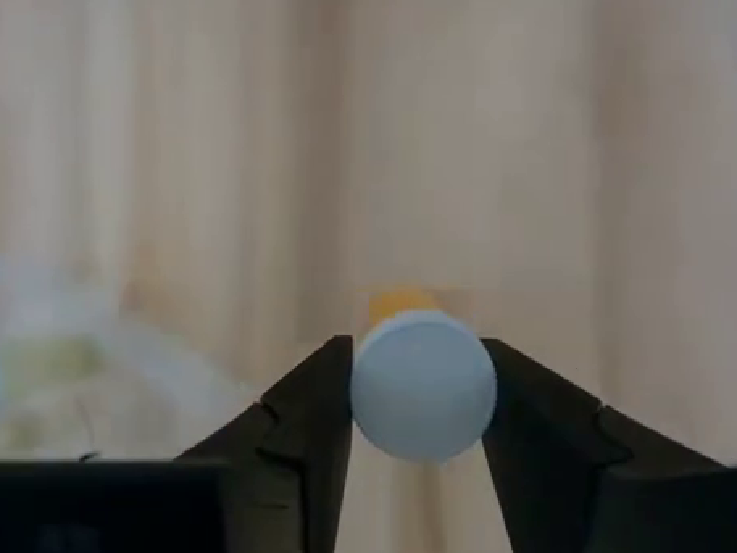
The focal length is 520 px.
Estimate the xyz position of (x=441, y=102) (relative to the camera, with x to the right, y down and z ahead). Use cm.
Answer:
(3.4, -8.1, 24.3)

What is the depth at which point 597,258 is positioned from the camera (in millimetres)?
228

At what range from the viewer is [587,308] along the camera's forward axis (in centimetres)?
22.8

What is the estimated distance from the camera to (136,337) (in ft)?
0.881

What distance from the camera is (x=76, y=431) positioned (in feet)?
0.899

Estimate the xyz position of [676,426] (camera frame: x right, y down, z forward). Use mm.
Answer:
(131, 64, 219)

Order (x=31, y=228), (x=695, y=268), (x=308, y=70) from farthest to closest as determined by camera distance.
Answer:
1. (x=31, y=228)
2. (x=308, y=70)
3. (x=695, y=268)

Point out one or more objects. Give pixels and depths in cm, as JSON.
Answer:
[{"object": "white cap", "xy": [421, 384], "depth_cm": 8.9}]

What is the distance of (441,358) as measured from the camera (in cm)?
8.8

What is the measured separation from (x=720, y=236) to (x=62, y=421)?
33.1cm

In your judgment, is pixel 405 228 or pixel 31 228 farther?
pixel 31 228

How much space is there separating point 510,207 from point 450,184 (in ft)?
0.095

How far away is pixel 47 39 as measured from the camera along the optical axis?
0.934 feet

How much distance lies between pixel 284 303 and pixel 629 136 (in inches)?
6.87

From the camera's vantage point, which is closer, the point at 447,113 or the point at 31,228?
the point at 447,113

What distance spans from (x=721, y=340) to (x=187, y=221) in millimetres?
252

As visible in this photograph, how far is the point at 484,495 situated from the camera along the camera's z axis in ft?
0.767

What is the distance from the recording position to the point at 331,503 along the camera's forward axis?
8.3cm
